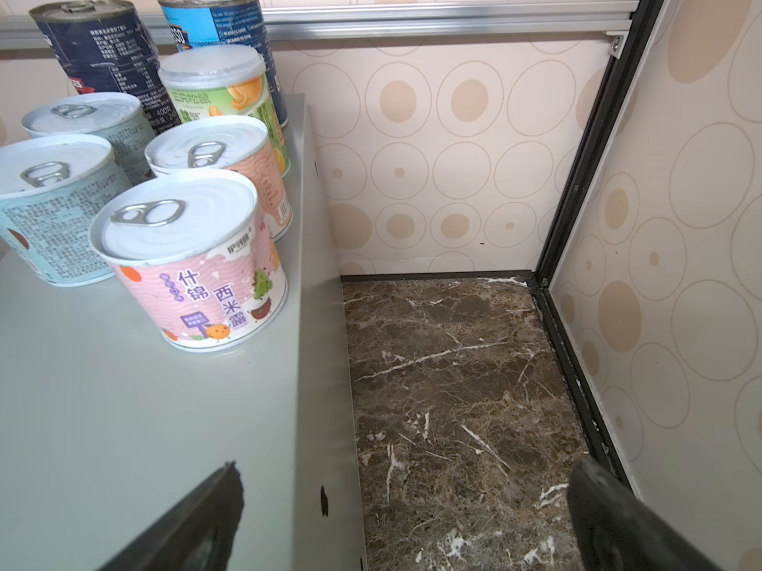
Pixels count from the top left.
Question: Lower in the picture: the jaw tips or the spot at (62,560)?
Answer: the spot at (62,560)

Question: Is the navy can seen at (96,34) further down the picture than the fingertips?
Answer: no

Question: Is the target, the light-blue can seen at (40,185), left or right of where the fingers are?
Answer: left

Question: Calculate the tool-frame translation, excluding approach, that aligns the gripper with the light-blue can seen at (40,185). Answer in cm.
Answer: left by 20.4 cm; up by 5.2 cm

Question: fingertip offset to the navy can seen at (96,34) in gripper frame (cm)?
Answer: left by 25.0 cm; up by 13.9 cm; forward by 27.5 cm

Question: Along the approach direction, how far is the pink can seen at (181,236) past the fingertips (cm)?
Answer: 8.8 cm

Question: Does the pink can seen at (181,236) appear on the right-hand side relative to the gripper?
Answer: no

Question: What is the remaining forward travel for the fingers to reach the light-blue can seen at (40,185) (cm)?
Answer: 13.4 cm

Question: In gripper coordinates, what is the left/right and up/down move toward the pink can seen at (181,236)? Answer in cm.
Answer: left by 10.2 cm; up by 3.9 cm

